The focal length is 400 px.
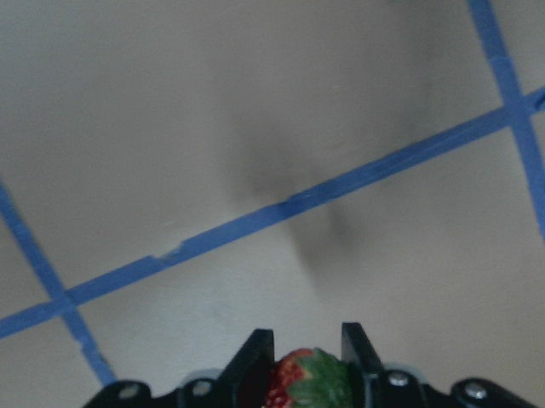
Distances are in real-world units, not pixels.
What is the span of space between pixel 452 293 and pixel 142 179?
165mm

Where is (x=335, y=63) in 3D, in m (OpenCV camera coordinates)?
(0.028, -0.065, 0.180)

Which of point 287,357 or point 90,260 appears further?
point 90,260

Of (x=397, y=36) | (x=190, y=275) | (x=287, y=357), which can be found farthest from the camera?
(x=190, y=275)

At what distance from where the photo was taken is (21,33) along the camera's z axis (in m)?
0.176

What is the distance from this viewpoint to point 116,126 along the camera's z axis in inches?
7.26

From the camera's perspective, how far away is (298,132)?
186mm

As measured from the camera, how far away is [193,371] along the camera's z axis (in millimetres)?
207

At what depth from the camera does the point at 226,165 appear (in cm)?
18.8

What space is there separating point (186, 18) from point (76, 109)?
6.6cm

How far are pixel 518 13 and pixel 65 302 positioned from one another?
0.256 metres

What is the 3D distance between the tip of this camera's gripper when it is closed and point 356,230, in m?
0.064

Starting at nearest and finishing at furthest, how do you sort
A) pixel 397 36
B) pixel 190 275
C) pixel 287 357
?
pixel 287 357 → pixel 397 36 → pixel 190 275

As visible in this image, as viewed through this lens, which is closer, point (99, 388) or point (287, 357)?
point (287, 357)

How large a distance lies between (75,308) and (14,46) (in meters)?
0.128

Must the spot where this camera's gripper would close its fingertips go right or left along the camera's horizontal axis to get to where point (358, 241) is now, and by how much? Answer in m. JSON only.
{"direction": "right", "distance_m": 0.030}

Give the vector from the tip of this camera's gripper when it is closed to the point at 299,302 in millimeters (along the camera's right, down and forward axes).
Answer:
(1, -8, 41)

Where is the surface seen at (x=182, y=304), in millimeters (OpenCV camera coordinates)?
(-46, 51, 201)

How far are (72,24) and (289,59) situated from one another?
0.098 m

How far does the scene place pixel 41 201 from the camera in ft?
0.627

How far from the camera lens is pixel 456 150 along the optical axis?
0.188 metres

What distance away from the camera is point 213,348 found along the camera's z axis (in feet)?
0.676

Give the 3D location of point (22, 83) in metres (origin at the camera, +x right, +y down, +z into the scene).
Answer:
(-0.115, -0.056, 0.181)

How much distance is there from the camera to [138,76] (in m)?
0.180

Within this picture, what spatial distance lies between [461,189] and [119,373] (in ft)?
0.650

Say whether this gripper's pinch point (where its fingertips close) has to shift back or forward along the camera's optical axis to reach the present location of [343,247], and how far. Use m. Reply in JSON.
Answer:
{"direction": "forward", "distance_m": 0.036}

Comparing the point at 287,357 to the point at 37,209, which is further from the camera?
the point at 37,209
